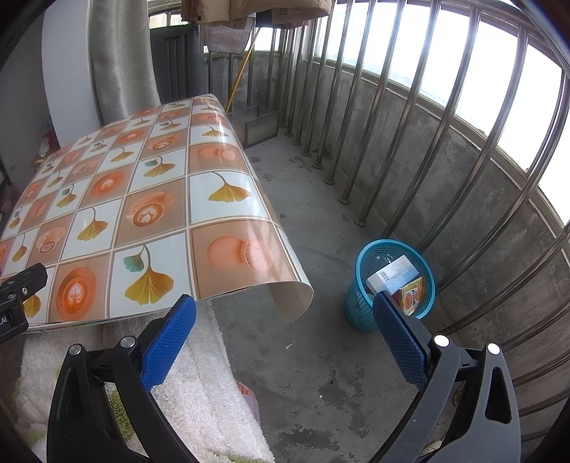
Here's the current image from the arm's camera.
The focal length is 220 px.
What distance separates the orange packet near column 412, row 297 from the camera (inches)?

19.3 inches.

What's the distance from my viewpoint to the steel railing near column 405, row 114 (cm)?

54.9 centimeters.

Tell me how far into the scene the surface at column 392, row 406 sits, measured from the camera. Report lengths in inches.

18.2 inches.

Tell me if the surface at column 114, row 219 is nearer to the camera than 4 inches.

No.

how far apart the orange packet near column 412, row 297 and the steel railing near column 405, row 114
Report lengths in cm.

56.4 centimeters.

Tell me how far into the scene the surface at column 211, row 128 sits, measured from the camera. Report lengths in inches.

15.5 inches.

